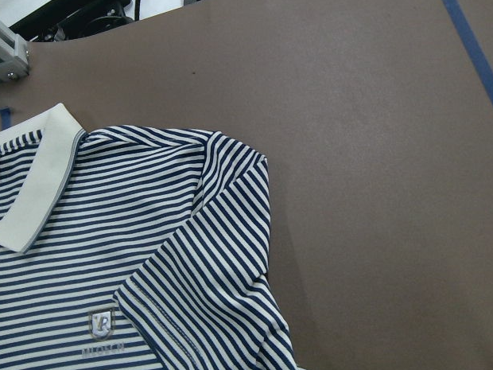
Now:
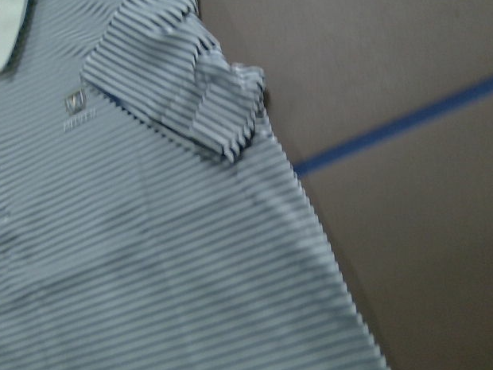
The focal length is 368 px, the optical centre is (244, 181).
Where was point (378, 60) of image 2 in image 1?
out of view
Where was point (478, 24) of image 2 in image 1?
out of view
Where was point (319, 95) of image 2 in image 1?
out of view
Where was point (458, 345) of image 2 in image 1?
out of view
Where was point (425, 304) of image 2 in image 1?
out of view
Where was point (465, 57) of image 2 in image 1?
out of view
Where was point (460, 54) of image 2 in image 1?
out of view
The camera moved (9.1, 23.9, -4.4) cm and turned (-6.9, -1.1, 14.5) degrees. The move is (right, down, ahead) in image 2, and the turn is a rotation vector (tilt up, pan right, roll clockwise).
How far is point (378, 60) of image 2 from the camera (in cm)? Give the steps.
Same point in image 1: out of view, so can't triangulate
Depth by eye: about 23.6 cm
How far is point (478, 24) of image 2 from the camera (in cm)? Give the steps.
Same point in image 1: out of view, so can't triangulate
Depth by eye: about 22.0 cm
